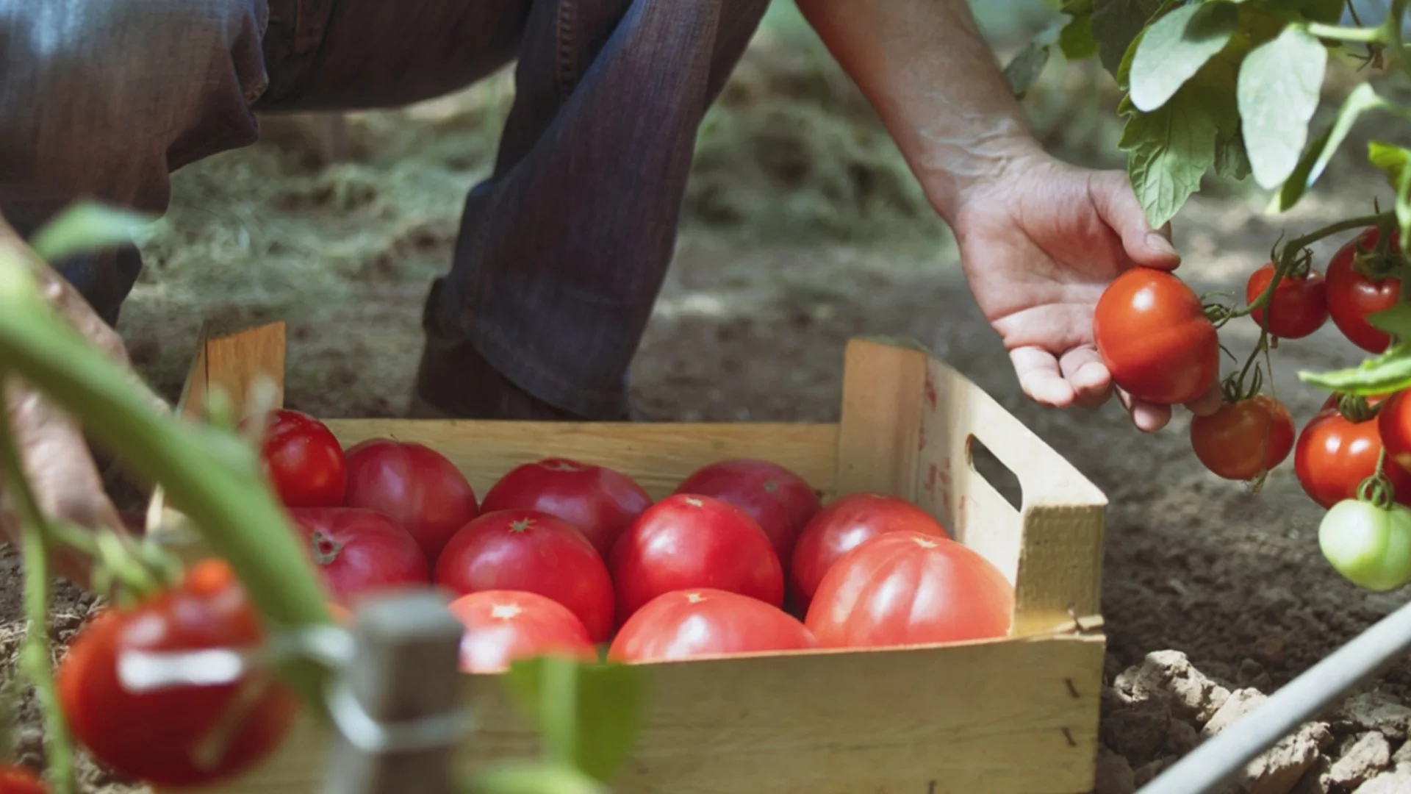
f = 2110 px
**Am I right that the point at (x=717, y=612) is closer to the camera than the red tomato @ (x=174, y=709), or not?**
no

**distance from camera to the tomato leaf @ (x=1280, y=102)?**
105.8cm

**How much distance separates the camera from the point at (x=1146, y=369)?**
121.1cm

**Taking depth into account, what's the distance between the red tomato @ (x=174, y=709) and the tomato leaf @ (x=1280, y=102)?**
62.3cm

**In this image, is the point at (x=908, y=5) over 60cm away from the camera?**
yes

